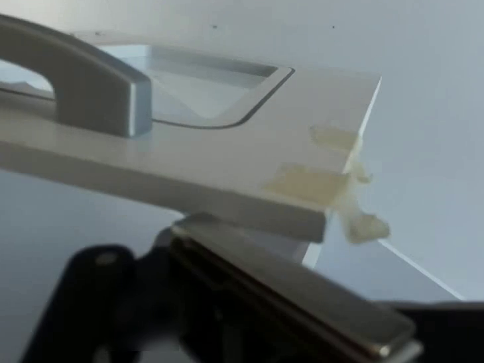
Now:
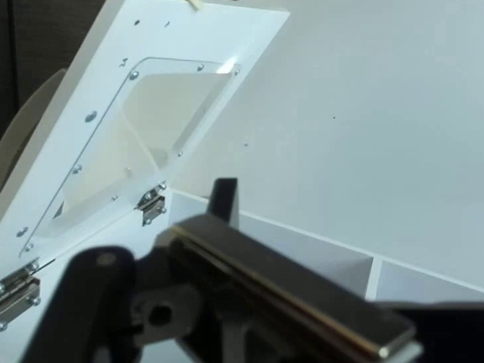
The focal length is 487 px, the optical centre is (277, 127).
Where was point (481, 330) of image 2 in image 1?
on the gripper
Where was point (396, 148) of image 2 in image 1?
[389, 90]
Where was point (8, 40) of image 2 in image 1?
out of view
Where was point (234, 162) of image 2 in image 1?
[190, 46]
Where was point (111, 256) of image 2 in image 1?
on the gripper
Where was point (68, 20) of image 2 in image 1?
out of view
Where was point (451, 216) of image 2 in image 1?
[421, 188]
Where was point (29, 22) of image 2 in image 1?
out of view
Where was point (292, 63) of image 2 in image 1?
out of view
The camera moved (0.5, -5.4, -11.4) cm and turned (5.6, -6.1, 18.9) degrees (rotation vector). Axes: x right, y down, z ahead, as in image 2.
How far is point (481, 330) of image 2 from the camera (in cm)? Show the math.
Same point in image 1: it moves with the camera, so can't triangulate
Estimated depth ≈ 8.7 cm
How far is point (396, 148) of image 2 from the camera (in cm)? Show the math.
Same point in image 1: (389, 90)
Lens distortion: small
With the camera's turn undone = (389, 90) rotated by (-5.6, 6.1, -18.9) degrees = (433, 93)
Parallax in y = 93 - 148 = -55 px
Pixels from centre = 93 - 127 = -34 px
Depth = (focal length · move down - pixels from centre · move ahead) / parallax = (487 · (-5.4) - (-34) · (-11.4)) / (-55) = (-2629.8 - 387.6) / (-55) = -3017.4 / (-55) = 54.9 cm
